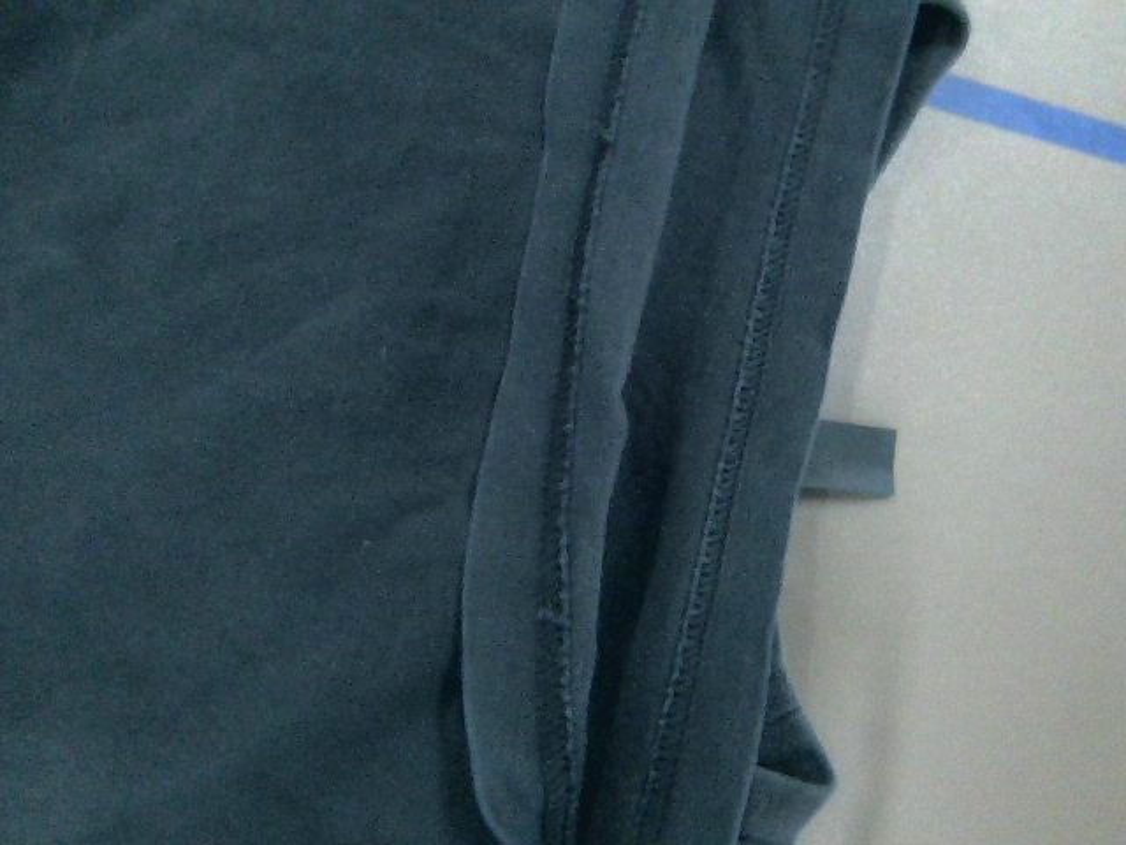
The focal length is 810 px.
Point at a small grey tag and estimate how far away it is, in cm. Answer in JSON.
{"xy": [854, 463], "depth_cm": 18.9}
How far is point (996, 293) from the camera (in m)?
0.198
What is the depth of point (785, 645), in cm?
18.8
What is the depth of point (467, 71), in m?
0.186
